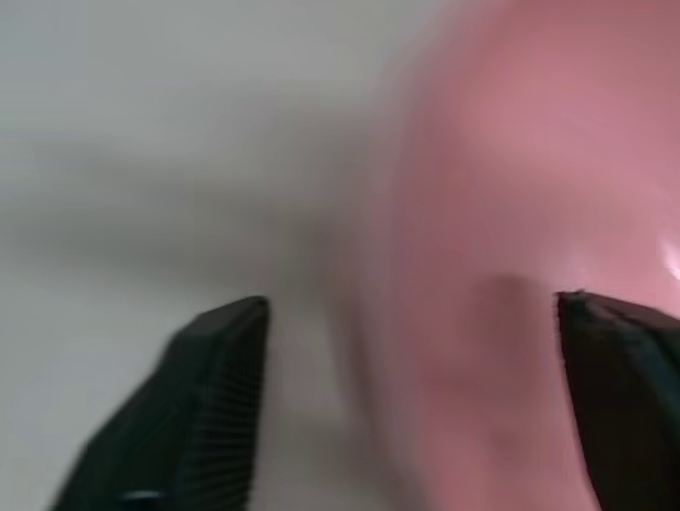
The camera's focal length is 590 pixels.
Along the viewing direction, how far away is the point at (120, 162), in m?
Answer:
Around 0.111 m.
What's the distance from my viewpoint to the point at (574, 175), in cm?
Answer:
Around 12.0 cm.
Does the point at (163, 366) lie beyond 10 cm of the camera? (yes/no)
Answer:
No.
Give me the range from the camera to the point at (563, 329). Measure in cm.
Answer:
Around 9.4 cm.
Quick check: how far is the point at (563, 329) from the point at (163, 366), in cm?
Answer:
Around 6.2 cm.
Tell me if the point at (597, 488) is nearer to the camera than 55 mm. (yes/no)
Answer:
No.
